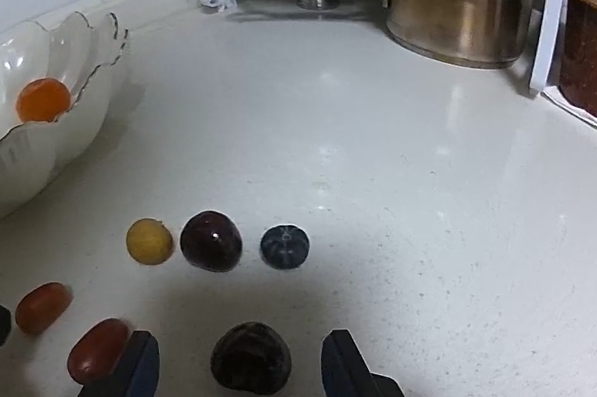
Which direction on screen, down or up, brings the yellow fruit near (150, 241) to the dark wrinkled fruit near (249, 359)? Down.
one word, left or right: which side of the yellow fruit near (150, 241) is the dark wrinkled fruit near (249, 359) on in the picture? Right.
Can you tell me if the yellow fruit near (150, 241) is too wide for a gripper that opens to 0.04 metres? Nope.
